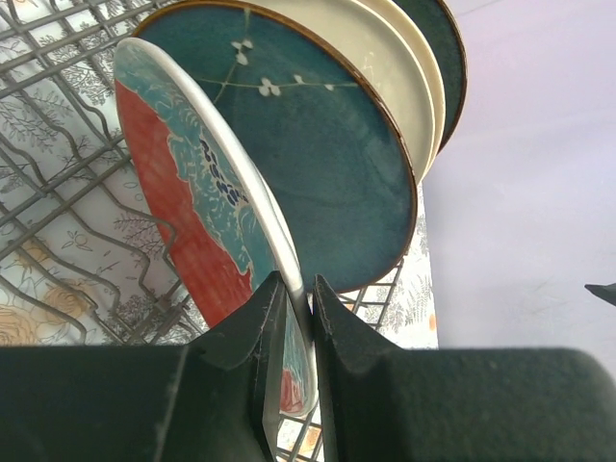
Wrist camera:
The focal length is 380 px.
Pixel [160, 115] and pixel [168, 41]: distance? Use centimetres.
Approximately 4.6 cm
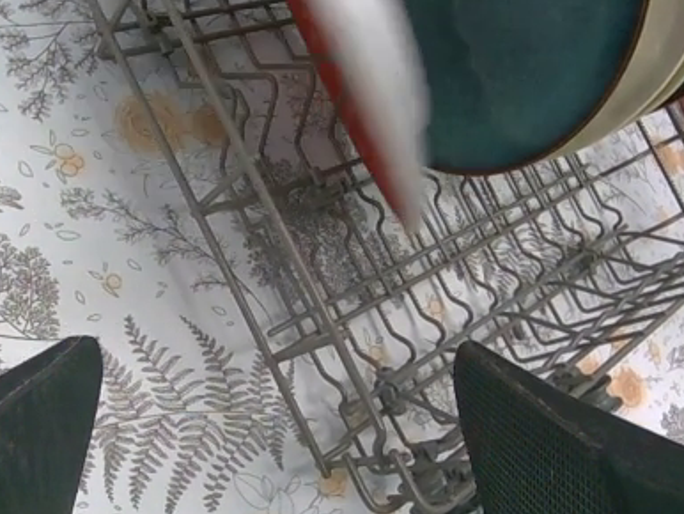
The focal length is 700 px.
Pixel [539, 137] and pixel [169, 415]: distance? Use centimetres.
Approximately 24.0 cm
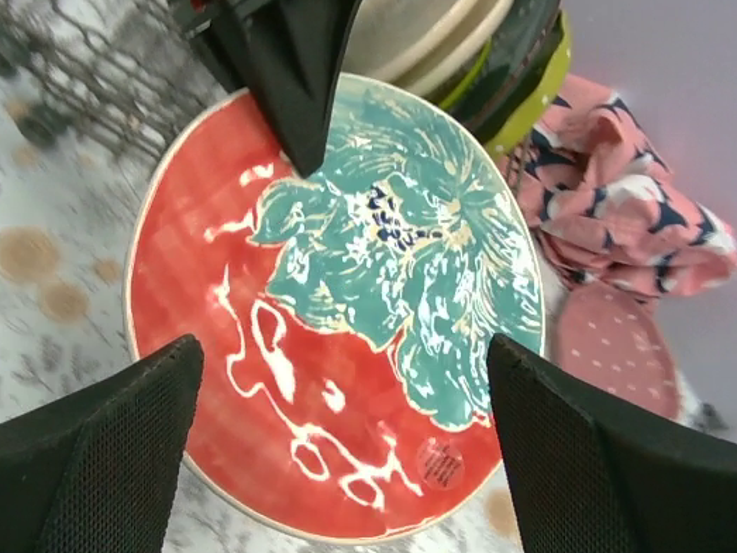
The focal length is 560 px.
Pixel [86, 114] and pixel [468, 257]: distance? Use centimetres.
Approximately 32.5 cm
